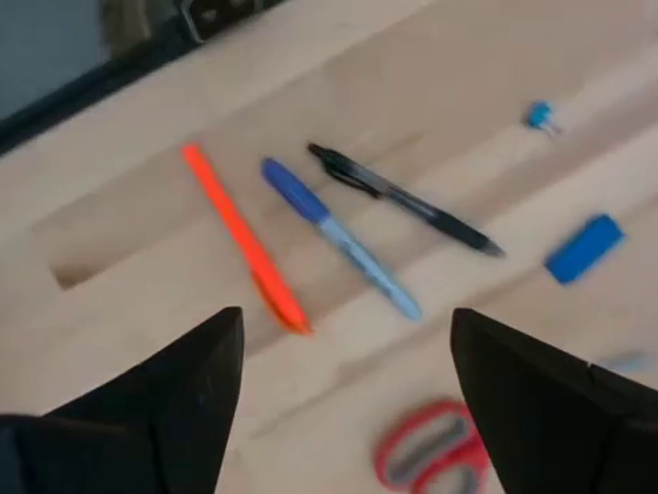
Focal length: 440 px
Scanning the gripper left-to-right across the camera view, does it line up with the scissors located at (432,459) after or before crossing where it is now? after
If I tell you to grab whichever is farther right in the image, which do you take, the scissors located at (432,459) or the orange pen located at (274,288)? the scissors
